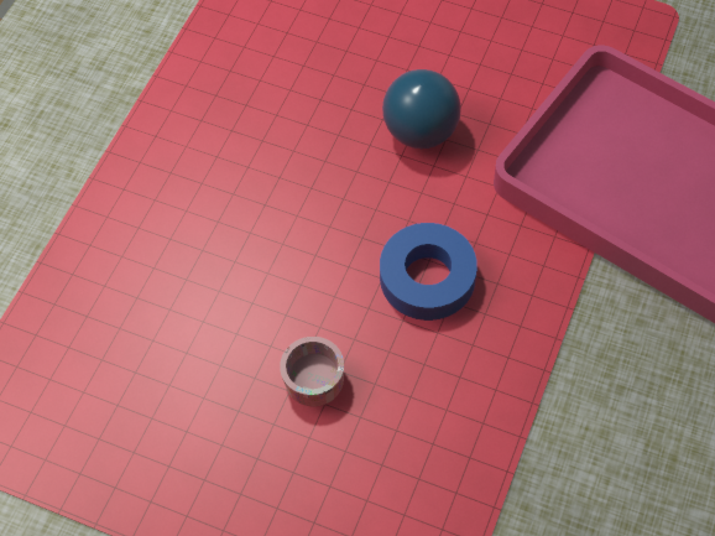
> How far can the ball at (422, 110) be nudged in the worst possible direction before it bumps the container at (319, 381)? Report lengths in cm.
16.4
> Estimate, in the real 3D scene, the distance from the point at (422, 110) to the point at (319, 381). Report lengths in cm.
20.4
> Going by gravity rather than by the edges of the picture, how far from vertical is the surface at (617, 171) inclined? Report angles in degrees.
90
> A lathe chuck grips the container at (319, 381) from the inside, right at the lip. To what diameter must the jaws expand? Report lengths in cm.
3.4
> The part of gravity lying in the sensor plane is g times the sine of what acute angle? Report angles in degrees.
30
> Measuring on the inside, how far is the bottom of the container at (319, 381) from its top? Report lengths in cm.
1.7
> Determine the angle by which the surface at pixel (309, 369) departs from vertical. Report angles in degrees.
90
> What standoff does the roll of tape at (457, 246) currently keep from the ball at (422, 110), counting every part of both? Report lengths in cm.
6.2
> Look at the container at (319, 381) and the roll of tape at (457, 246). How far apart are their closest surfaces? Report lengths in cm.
5.4
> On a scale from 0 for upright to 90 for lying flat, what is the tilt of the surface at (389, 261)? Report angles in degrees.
90
